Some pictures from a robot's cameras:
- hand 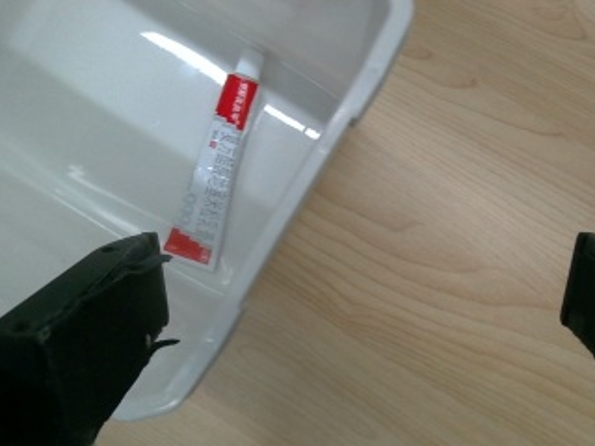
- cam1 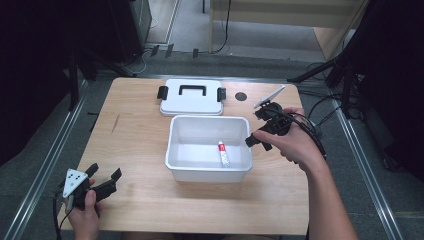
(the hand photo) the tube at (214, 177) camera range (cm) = 25.5
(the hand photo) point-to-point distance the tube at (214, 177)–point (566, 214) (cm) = 22.3
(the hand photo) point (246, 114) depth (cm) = 25.2
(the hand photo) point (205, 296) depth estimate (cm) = 25.9
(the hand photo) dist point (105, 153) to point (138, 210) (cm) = 4.3
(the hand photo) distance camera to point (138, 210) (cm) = 26.5
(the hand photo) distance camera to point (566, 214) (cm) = 24.3
